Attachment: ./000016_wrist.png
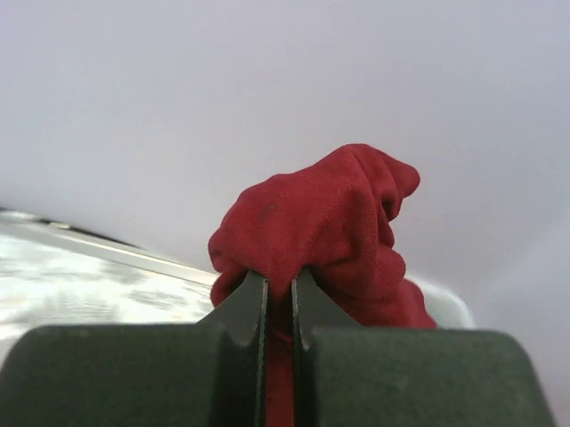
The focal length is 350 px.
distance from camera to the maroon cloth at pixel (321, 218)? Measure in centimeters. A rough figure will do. approximately 13 cm
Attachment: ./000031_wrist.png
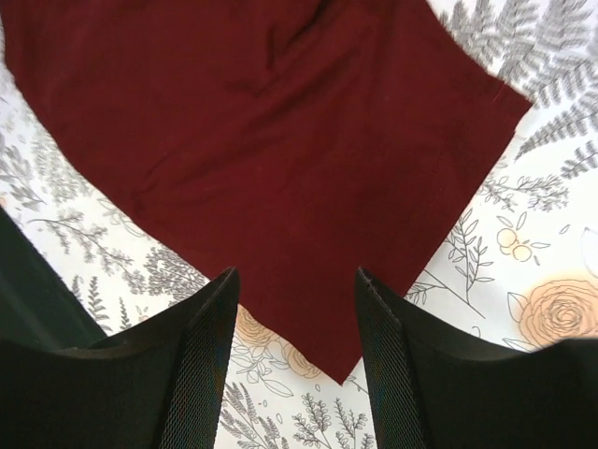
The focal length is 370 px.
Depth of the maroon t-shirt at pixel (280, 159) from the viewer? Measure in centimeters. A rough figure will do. approximately 22 cm
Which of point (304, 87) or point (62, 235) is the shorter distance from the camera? point (304, 87)
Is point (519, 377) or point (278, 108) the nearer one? point (519, 377)
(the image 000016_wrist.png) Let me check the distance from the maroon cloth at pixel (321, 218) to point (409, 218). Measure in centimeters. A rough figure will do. approximately 42 cm
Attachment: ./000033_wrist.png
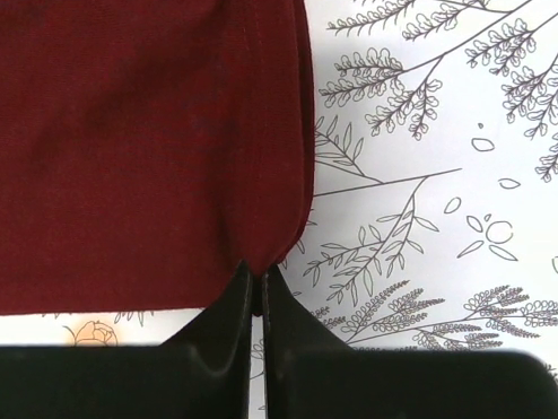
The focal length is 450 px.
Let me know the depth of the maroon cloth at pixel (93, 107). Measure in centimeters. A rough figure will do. approximately 14 cm
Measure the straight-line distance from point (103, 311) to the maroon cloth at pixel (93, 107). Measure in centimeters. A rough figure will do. approximately 7 cm
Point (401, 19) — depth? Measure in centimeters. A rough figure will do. approximately 13 cm
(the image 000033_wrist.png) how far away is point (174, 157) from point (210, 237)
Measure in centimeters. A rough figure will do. approximately 3 cm
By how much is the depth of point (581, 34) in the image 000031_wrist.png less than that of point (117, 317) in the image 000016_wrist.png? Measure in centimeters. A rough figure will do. 39 cm
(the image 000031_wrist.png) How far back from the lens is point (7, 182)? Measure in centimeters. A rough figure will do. approximately 31 cm
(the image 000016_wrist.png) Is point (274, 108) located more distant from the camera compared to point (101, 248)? no
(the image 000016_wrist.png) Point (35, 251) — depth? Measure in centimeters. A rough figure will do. approximately 60 cm
